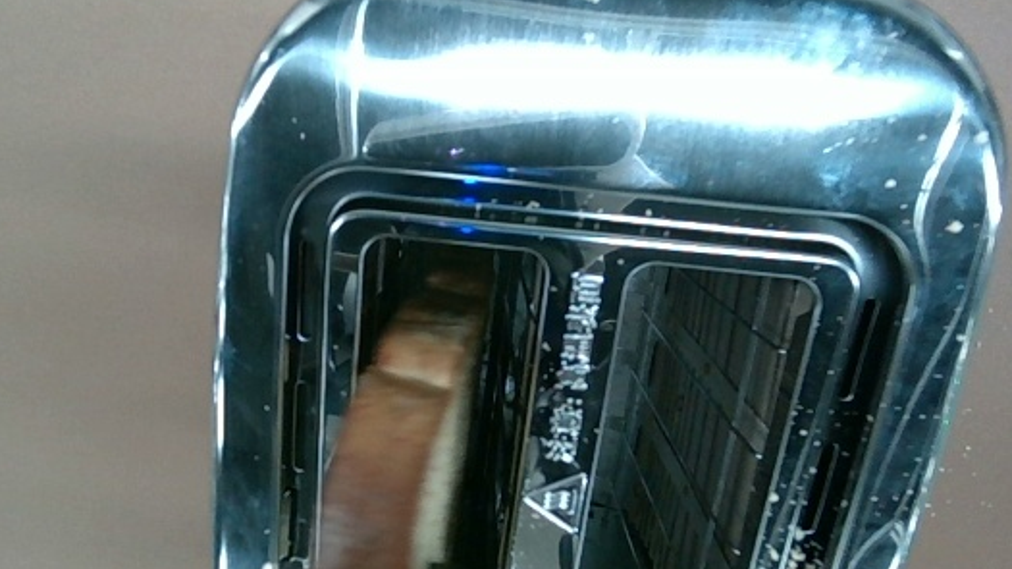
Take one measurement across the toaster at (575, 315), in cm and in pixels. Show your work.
Physical size ≈ 14.7 cm
Edges: (224, 230), (951, 407)
Apparent size = √((951 - 224)² + (407 - 230)²) = 748 px
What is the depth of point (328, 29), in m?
0.136
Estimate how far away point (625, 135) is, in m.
0.134
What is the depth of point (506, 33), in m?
0.132
